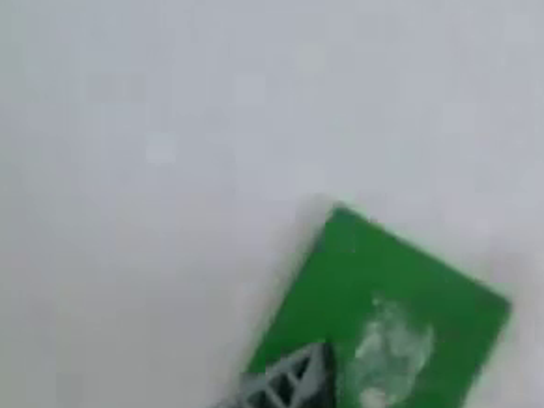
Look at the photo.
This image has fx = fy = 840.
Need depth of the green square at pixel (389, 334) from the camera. 14.9 cm
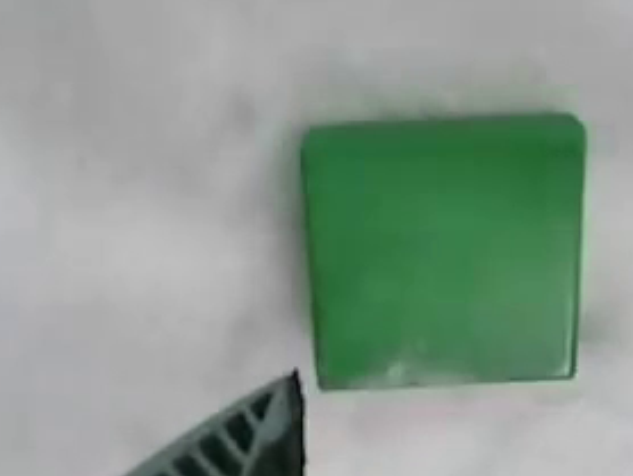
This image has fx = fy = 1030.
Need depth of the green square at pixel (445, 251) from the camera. 13.0 cm
